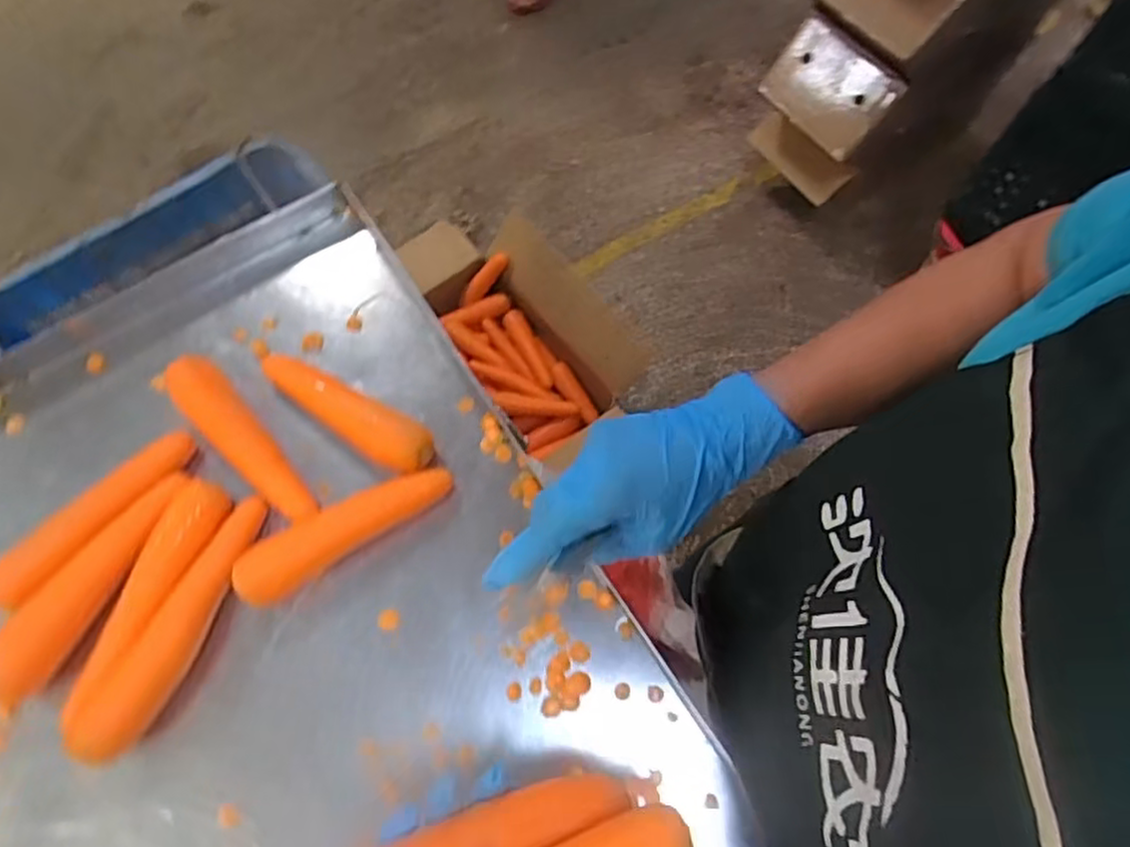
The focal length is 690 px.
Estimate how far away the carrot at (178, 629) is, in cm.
52.0
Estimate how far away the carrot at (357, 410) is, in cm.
57.6
